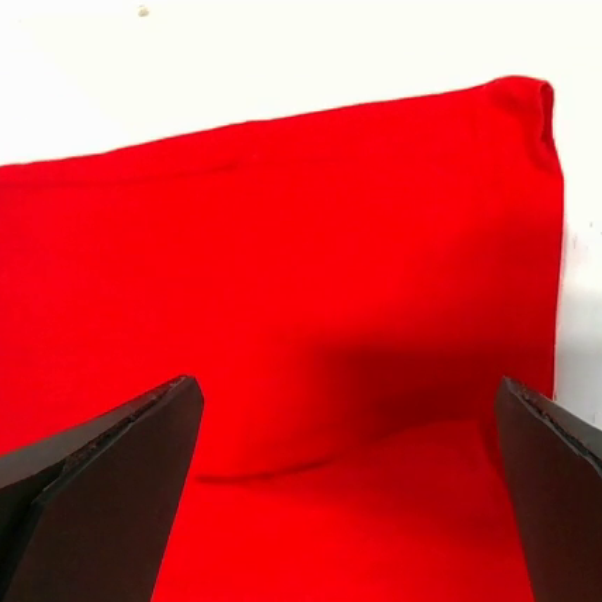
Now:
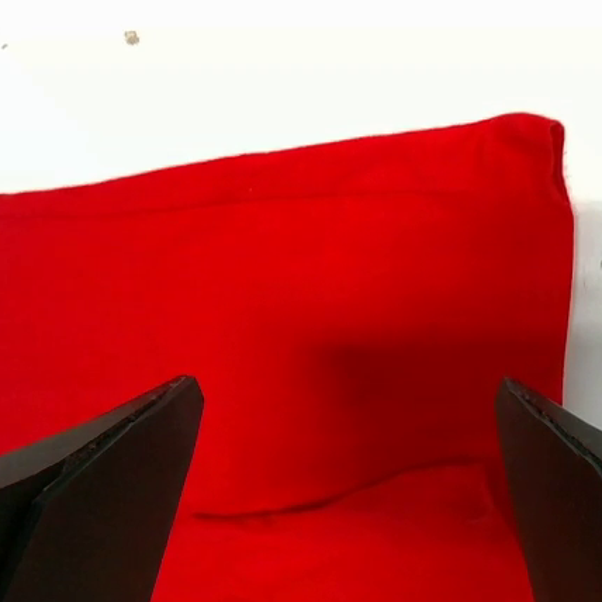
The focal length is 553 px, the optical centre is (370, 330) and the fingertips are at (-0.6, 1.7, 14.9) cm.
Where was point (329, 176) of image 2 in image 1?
[331, 142]
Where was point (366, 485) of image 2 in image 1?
[363, 444]
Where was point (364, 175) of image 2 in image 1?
[365, 141]
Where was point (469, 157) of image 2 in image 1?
[467, 123]
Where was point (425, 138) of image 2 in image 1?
[424, 104]
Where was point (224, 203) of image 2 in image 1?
[228, 170]
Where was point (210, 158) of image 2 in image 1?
[215, 126]
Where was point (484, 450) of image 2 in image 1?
[480, 410]
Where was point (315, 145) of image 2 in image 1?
[318, 112]
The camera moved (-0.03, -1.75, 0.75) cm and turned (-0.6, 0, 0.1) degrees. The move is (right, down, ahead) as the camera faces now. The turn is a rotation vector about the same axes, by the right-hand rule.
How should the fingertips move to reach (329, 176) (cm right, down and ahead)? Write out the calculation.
Same point in image 1: (331, 142)
Lens distortion: small
Corrected for the turn = (331, 142) rotated by (0.6, 0, -0.1) degrees = (331, 136)
Disparity in y = 136 - 176 = -40 px
Pixels from centre = 136 - 330 = -194 px
Depth = (focal length · move down - pixels from centre · move ahead) / disparity = (553 · (-1.75) - (-194) · 0.75) / (-40) = (-967.75 - (-145.5)) / (-40) = -822.25 / (-40) = 20.6 cm
Right of the camera = (x - centre x) · depth / focal length = (329 - 370) · 20.6 / 553 = -1.5 cm
Down from the camera = (y - centre y) · depth / focal length = (176 - 330) · 20.6 / 553 = -5.7 cm
From the fingertips = (right, down, depth) - fingertips = (-1.5, -5.7, 20.6) - (-0.6, 1.7, 14.9) = (-0.9, -7.4, 5.7) cm
If I closed now, would that point be between the fingertips? no
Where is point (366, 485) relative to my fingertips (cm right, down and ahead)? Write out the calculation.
Same point in image 1: (363, 444)
Lens distortion: small
Corrected for the turn = (363, 444) rotated by (0.6, 0, -0.1) degrees = (363, 438)
Disparity in y = 438 - 485 = -47 px
Pixels from centre = 438 - 330 = 108 px
Depth = (focal length · move down - pixels from centre · move ahead) / disparity = (553 · (-1.75) - 108 · 0.75) / (-47) = (-967.75 - 81) / (-47) = -1048.75 / (-47) = 22.3 cm
Right of the camera = (x - centre x) · depth / focal length = (366 - 370) · 22.3 / 553 = -0.2 cm
Down from the camera = (y - centre y) · depth / focal length = (485 - 330) · 22.3 / 553 = 6.3 cm
From the fingertips = (right, down, depth) - fingertips = (-0.2, 6.3, 22.3) - (-0.6, 1.7, 14.9) = (0.4, 4.6, 7.4) cm
If I closed now, would that point be between the fingertips? no
